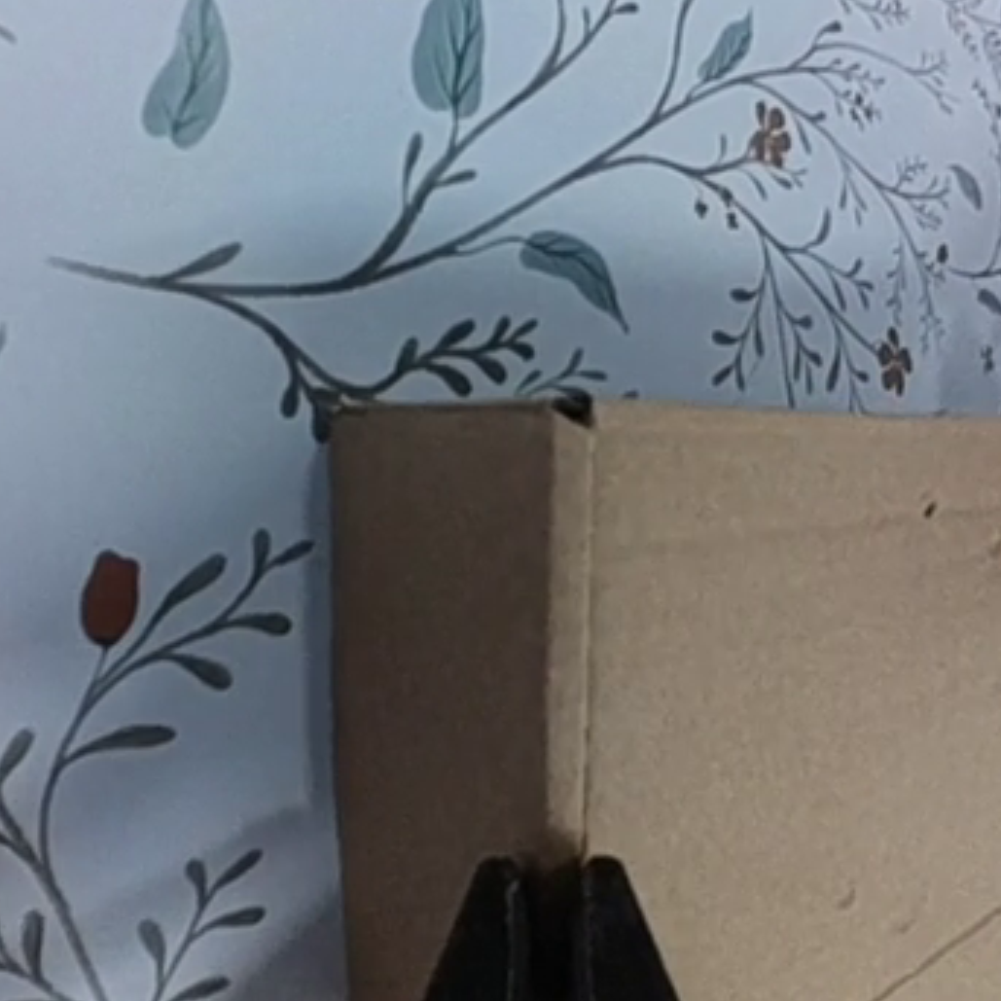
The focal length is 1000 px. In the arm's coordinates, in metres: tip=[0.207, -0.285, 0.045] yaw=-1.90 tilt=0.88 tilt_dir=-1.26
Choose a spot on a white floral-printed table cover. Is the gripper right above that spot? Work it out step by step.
White floral-printed table cover: at (129, 86)
Where the gripper would land: (393, 830)
Offset right in the picture ≈ -0.027 m
Offset up in the picture ≈ 0.091 m
Picture right, in the arm's axes = (cos(yaw), sin(yaw)) = (cos(-1.90), sin(-1.90)) = (-0.323, -0.946)
Picture up, in the arm's axes = (-sin(yaw), cos(yaw)) = (0.946, -0.323)
Move = offset right · picture right + offset up · picture up = -0.027 · (-0.323, -0.946) + 0.091 · (0.946, -0.323) = (0.095, -0.004) m
Target = tip + move = (0.207, -0.285) + (0.095, -0.004) = (0.302, -0.289) m
Length of the move = √(0.095² + (-0.004)²) = 0.095 m
Lined up (within 0.02 m)? 0.095 ≥ 0.02, so no
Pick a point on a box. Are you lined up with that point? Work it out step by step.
Box: at (804, 666)
Where the gripper would land: (393, 830)
Offset right in the picture ≈ 0.037 m
Offset up in the picture ≈ 0.020 m
Picture right, in the arm's axes = (cos(yaw), sin(yaw)) = (cos(-1.90), sin(-1.90)) = (-0.323, -0.946)
Picture up, in the arm's axes = (-sin(yaw), cos(yaw)) = (0.946, -0.323)
Move = offset right · picture right + offset up · picture up = 0.037 · (-0.323, -0.946) + 0.020 · (0.946, -0.323) = (0.007, -0.041) m
Target = tip + move = (0.207, -0.285) + (0.007, -0.041) = (0.214, -0.326) m
Length of the move = √(0.007² + (-0.041)²) = 0.042 m
Lined up (within 0.02 m)? 0.042 ≥ 0.02, so no
